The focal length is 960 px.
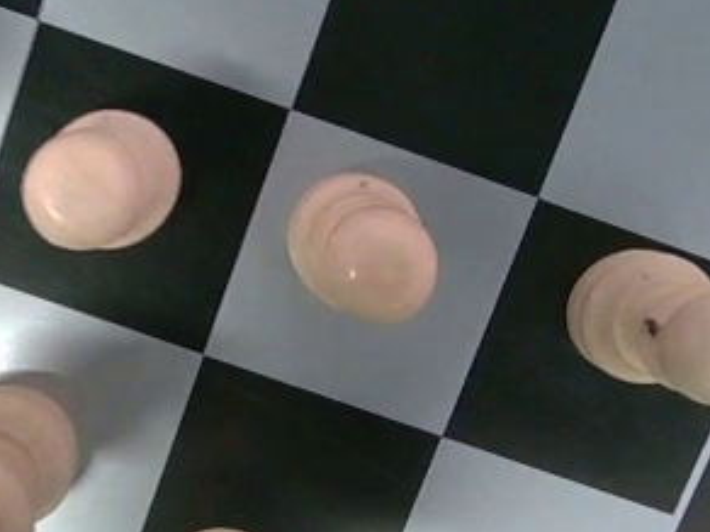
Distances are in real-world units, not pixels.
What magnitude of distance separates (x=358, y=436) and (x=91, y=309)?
3.7cm

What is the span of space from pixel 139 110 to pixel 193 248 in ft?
0.058

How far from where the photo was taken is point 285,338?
11.7 centimetres

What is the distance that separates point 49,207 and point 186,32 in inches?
1.35

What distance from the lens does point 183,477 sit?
0.118 metres

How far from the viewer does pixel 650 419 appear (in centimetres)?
12.4

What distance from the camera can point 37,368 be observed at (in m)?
0.114

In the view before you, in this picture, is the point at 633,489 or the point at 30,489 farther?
the point at 633,489

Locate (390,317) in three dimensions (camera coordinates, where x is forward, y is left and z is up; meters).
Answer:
(0.092, -0.003, -0.005)

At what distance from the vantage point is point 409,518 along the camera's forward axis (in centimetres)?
12.2

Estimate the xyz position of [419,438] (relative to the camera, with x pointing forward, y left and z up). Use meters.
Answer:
(0.121, -0.008, -0.022)

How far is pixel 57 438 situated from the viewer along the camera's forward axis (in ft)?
0.357

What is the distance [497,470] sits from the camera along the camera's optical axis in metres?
0.122

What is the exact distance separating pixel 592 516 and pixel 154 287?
6.3cm

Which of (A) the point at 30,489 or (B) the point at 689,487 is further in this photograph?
(B) the point at 689,487

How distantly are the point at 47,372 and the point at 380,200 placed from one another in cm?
4.7

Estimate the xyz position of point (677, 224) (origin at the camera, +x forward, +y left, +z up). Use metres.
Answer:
(0.121, -0.038, 0.005)

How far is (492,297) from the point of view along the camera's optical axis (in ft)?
0.392

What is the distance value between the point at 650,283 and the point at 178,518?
0.206 feet

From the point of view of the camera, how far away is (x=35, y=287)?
0.370ft
